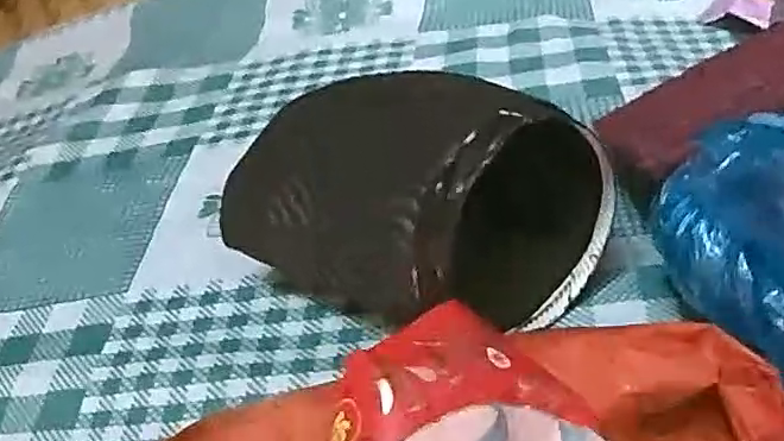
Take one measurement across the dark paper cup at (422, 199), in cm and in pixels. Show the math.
Physical span ≈ 9.3 cm
Edges: (250, 143), (600, 257)
Span in the image = √((600 - 250)² + (257 - 143)²) = 368 px
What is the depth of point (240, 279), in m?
0.206
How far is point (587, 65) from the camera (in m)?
0.270
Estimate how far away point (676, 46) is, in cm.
27.9
